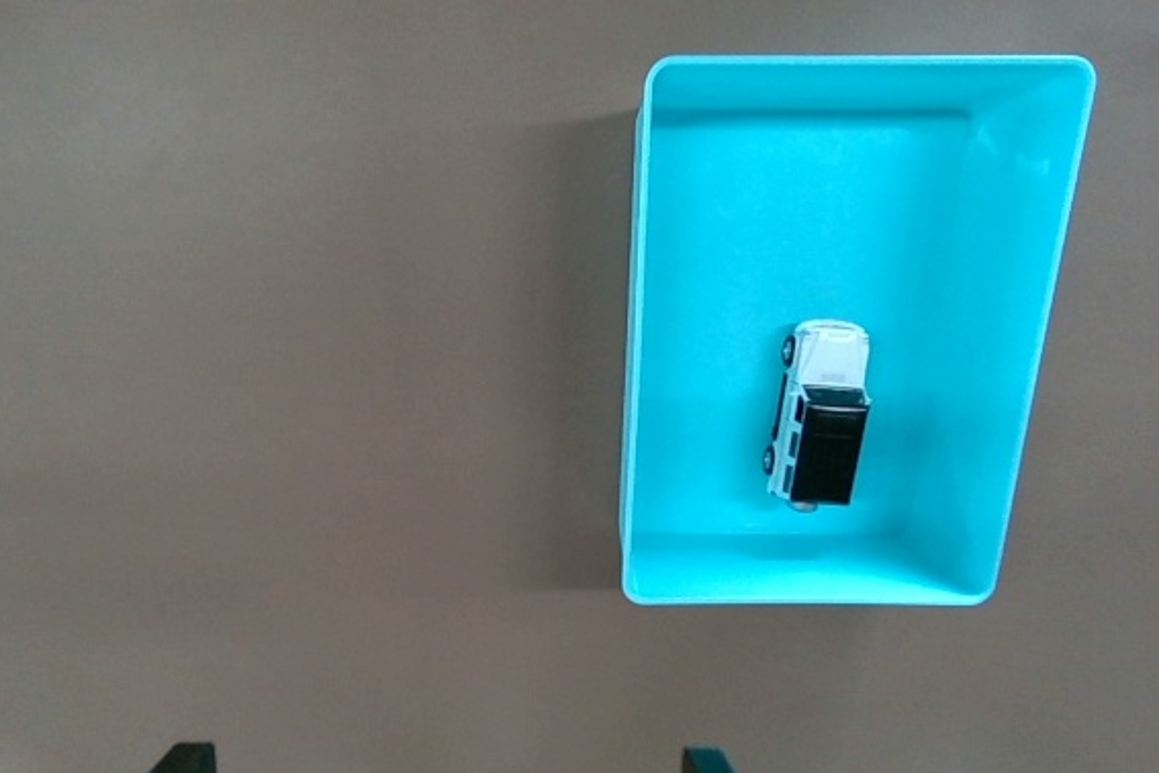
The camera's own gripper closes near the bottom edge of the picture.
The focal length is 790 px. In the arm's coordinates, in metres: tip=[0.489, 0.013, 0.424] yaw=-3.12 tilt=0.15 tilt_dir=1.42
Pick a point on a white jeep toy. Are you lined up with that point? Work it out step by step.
White jeep toy: at (818, 414)
Going straight down, the gripper lands at: (503, 405)
Gap right in the picture ≈ 0.210 m
Gap up in the picture ≈ 0.000 m
Picture right, in the arm's axes = (cos(yaw), sin(yaw)) = (cos(-3.12), sin(-3.12)) = (-1.000, -0.022)
Picture up, in the arm's axes = (-sin(yaw), cos(yaw)) = (0.022, -1.000)
Move = gap right × picture right + gap up × picture up = 0.210 × (-1.000, -0.022) + 0.000 × (0.022, -1.000) = (-0.210, -0.005) m
New position = tip + move = (0.489, 0.013) + (-0.210, -0.005) = (0.279, 0.008) m
Length of the move = √((-0.210)² + (-0.005)²) = 0.210 m
Lined up (within 0.02 m)? 0.210 ≥ 0.02, so no
